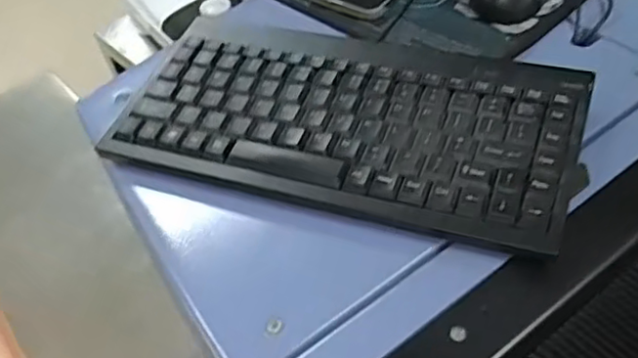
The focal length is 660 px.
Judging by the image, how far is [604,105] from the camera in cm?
43.6

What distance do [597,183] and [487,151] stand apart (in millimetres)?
70

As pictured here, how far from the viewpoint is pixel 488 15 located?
513 millimetres

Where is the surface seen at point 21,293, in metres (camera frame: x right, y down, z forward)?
(-0.365, 0.141, 0.816)

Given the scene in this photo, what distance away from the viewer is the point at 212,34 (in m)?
0.49

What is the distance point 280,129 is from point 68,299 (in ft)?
1.56

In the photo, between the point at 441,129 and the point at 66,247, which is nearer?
the point at 441,129

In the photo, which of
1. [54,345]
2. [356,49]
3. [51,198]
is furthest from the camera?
[51,198]

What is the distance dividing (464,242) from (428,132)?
2.90 inches

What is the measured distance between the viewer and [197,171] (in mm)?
419

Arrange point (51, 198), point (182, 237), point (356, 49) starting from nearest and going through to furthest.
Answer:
point (182, 237) < point (356, 49) < point (51, 198)

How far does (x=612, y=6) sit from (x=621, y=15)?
0.037 feet

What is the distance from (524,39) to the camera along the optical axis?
1.623ft

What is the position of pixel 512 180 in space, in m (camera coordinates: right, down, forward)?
(0.109, 0.001, 0.372)

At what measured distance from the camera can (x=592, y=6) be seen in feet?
1.66

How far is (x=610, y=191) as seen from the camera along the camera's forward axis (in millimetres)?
387

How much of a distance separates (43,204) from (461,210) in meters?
0.67

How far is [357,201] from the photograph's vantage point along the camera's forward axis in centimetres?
38.6

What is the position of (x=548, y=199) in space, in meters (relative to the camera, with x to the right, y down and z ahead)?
(0.126, 0.011, 0.361)

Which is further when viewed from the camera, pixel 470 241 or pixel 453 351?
pixel 470 241

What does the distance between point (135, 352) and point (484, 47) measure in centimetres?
46.2

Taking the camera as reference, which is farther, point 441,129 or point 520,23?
point 520,23

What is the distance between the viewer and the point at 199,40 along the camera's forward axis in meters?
0.49
